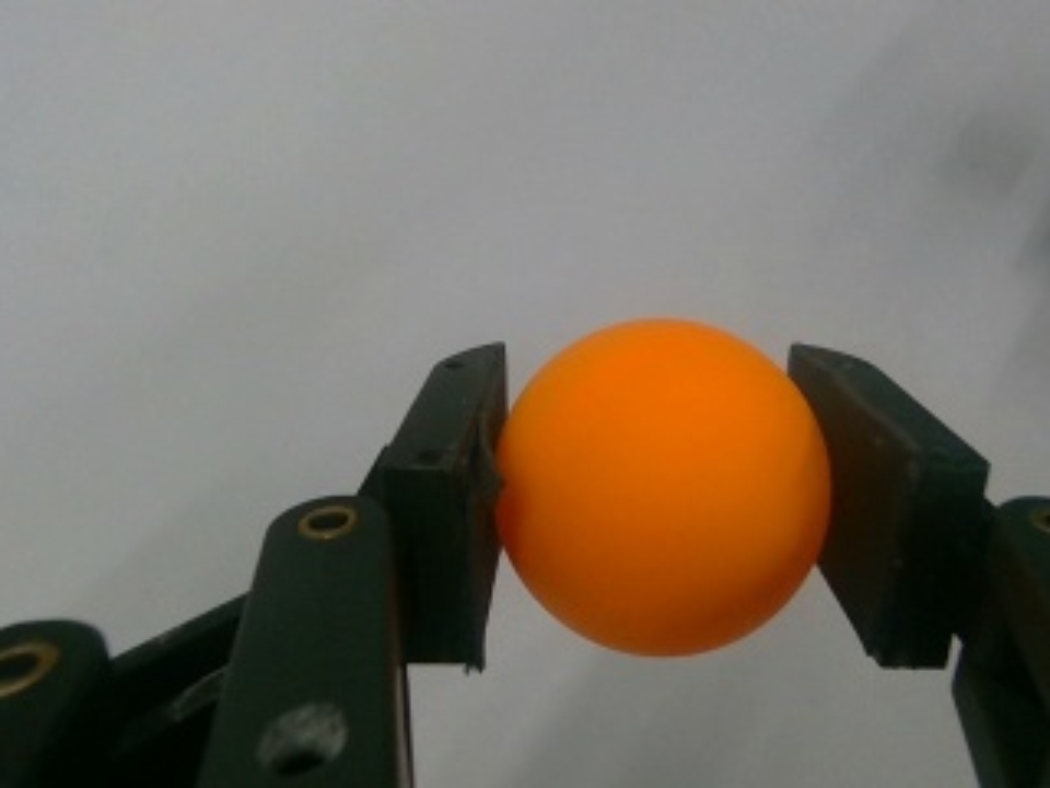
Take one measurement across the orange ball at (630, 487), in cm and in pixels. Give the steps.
Physical size: about 3.9 cm
Edge pixels: (503, 487), (828, 487)
Apparent size = 828 - 503 = 325 px
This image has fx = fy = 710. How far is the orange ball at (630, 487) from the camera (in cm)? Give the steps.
Distance from the camera = focal length * physical size / apparent size = 710 * 3.9 / 325 = 8.5 cm
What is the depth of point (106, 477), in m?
0.18
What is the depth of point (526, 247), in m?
0.23
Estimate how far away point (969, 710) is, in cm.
7.3
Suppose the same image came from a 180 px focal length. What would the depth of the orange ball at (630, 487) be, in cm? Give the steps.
Distance from the camera = focal length * physical size / apparent size = 180 * 3.9 / 325 = 2.2 cm
